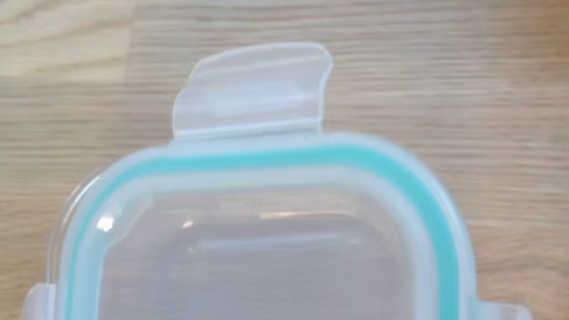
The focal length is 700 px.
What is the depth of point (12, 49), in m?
0.295
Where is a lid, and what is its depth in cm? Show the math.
Pixel: (262, 282)
Endpoints: (53, 242), (469, 242)
Span in the image = 469 - 53 = 416 px
Physical span: about 16.3 cm
Distance = focal length * physical span / span in the image = 700 * 16.3 / 416 = 27.4 cm
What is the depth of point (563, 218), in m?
0.270
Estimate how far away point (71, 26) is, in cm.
29.5
